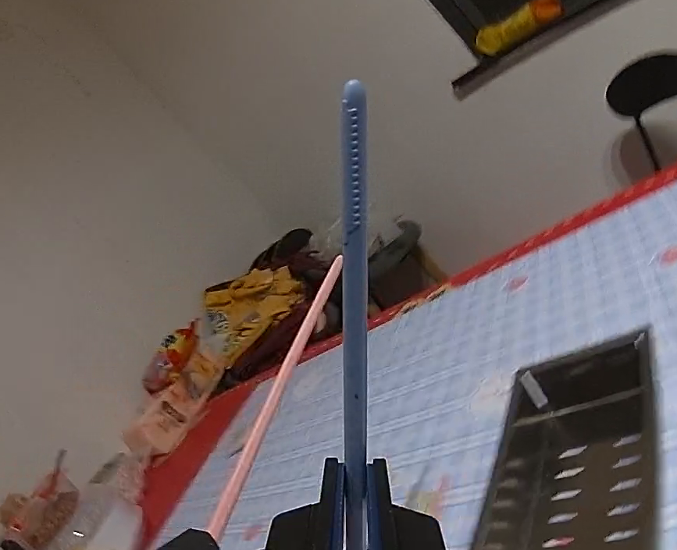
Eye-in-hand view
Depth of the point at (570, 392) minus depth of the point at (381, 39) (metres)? -0.905
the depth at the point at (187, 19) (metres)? 1.320
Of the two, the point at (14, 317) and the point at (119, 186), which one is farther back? point at (119, 186)
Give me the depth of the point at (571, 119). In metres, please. 1.095
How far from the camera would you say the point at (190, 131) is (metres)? 1.515
